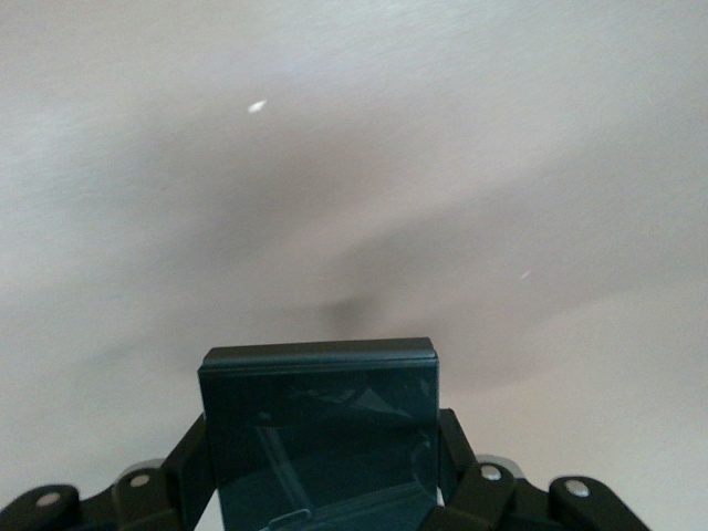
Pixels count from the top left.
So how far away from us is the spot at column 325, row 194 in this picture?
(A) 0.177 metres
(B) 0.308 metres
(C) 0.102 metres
A
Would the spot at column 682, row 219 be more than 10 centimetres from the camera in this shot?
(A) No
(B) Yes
B
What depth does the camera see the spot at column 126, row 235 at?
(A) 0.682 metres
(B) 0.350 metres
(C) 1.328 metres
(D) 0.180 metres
D
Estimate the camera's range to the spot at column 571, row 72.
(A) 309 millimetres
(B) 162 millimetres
B
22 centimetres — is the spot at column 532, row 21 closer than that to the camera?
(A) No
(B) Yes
B
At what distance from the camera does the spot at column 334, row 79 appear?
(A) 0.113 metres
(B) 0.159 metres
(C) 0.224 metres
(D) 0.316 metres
B
